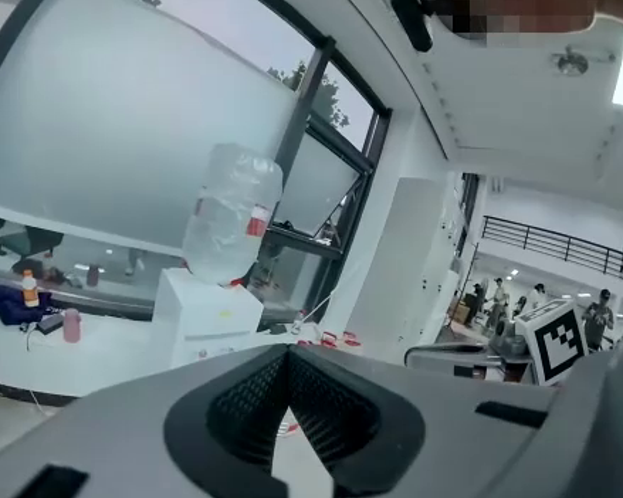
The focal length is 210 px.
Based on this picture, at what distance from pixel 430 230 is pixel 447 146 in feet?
6.22

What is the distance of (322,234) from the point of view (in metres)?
2.03

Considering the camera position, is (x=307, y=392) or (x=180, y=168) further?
(x=180, y=168)

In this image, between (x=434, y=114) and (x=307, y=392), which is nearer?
(x=307, y=392)

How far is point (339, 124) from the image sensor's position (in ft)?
5.71

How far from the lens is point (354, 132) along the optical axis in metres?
1.89

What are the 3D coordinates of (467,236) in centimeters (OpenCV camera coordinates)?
(425.8, -31.0, 523.3)

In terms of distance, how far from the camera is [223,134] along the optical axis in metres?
1.06

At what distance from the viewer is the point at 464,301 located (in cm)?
543.7

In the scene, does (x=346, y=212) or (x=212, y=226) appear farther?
(x=346, y=212)

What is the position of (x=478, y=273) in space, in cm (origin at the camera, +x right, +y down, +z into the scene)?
(483.8, 73.0, 543.7)

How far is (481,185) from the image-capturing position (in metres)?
5.17

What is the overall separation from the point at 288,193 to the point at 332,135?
1.857 feet

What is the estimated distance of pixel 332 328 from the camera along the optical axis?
186.0 centimetres

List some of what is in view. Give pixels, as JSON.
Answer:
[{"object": "clear bottle", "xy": [232, 216]}]

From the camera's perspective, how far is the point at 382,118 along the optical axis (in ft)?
6.69

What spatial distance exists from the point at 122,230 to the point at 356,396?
49.17 inches

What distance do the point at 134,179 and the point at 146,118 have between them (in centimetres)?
31.4
